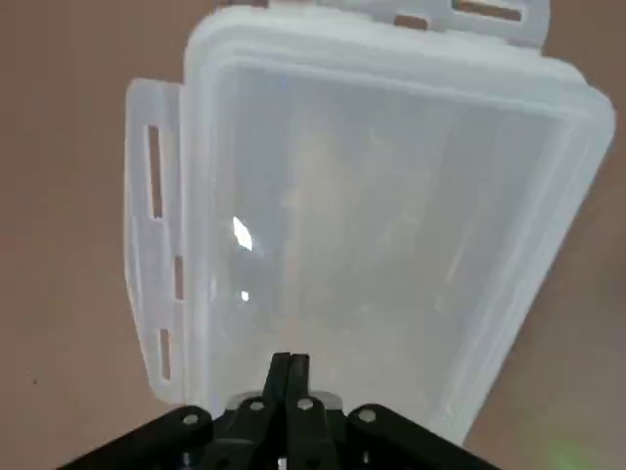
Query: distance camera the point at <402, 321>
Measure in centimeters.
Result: About 28.1 centimeters
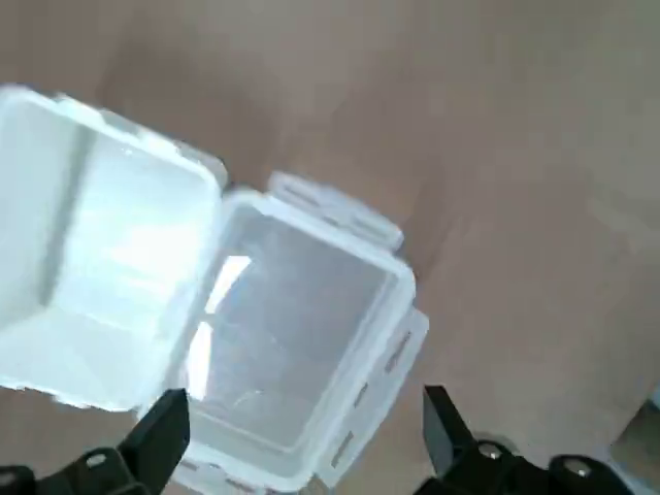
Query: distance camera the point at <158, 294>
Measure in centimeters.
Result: About 40.4 centimeters
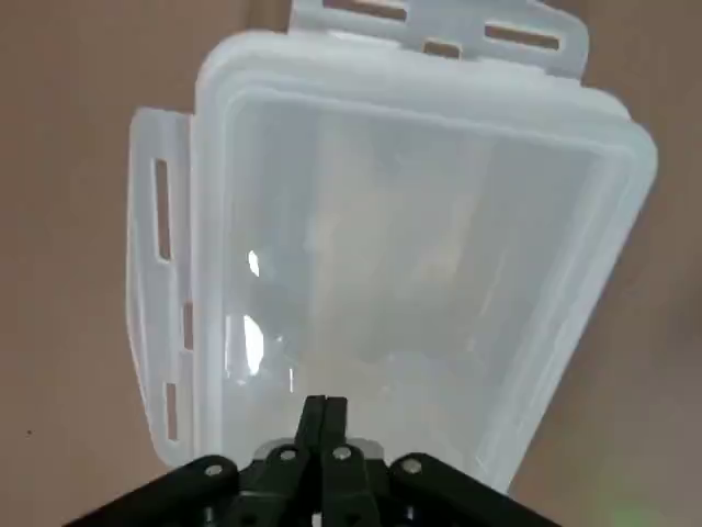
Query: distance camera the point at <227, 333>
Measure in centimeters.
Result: About 23.1 centimeters
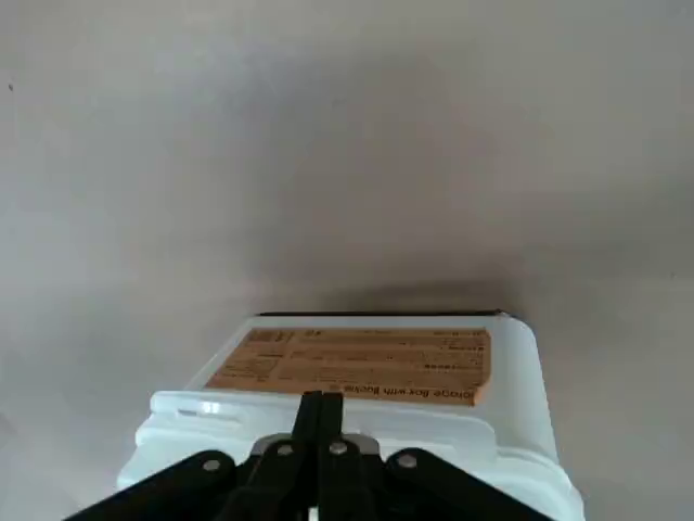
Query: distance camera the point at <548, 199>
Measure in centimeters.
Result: About 21.4 centimeters
